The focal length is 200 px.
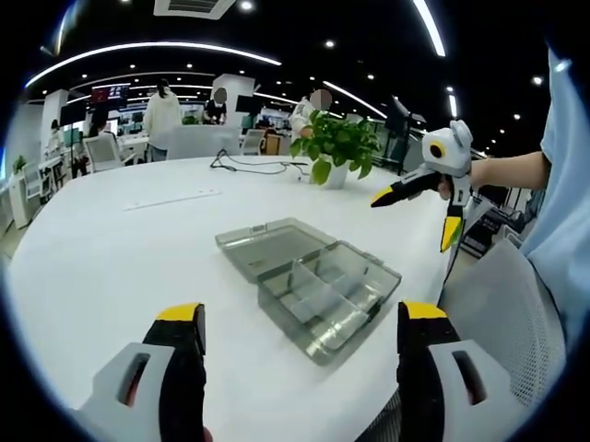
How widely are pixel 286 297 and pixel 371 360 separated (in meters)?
0.14

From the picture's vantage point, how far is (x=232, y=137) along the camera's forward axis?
3.764 feet

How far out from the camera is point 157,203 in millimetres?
398

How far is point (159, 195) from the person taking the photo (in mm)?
445

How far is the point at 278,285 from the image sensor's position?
0.762ft

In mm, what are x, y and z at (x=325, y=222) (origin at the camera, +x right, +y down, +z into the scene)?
(64, 6, 470)

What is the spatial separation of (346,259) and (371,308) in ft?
0.40

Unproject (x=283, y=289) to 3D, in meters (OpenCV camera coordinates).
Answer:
(-0.021, 0.090, 0.240)

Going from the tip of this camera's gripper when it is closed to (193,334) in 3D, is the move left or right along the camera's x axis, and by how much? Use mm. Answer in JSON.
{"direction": "left", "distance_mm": 48}

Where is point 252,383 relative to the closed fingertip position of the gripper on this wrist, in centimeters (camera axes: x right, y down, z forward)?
(-4.7, 9.3, 1.2)

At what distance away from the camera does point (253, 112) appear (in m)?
3.40

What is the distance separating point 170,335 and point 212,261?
232mm

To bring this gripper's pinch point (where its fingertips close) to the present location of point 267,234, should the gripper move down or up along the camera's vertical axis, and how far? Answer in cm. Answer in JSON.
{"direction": "up", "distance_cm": 3.4}

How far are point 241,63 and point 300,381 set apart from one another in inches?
231.11

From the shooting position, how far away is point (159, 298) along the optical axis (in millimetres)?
183

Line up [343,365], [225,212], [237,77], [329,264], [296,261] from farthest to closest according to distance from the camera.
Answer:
[237,77] > [225,212] > [329,264] > [296,261] > [343,365]

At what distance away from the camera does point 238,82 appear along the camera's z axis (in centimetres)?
438.4

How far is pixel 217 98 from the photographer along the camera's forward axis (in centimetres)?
307.2

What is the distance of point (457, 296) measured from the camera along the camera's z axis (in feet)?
0.76

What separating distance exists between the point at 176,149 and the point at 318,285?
112.0cm

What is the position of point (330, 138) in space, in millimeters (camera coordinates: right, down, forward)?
(112, -296, 658)

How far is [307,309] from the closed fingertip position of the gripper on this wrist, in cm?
10.4

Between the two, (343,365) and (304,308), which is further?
(304,308)

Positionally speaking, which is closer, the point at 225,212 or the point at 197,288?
the point at 197,288

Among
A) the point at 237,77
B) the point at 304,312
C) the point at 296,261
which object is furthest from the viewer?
the point at 237,77

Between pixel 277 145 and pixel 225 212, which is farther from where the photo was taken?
pixel 277 145

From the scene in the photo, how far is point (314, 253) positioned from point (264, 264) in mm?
72
